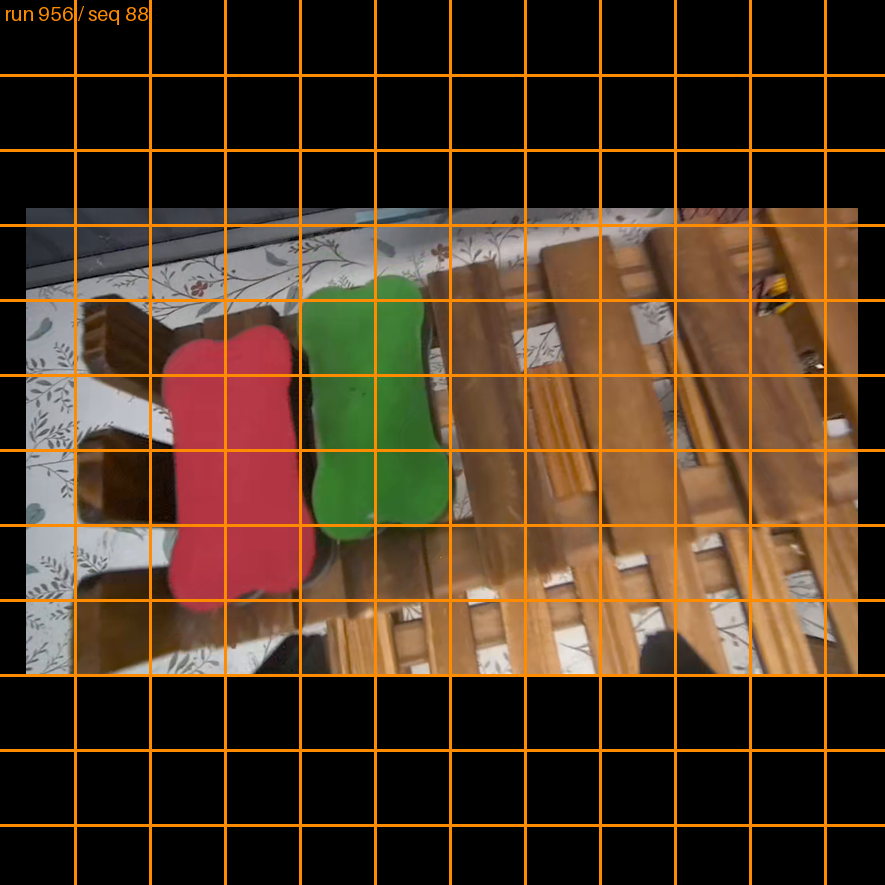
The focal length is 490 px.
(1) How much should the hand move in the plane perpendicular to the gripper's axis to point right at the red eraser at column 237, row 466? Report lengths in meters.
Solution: left: 0.064 m, up: 0.009 m
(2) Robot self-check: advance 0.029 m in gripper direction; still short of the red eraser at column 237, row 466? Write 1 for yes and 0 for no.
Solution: 1
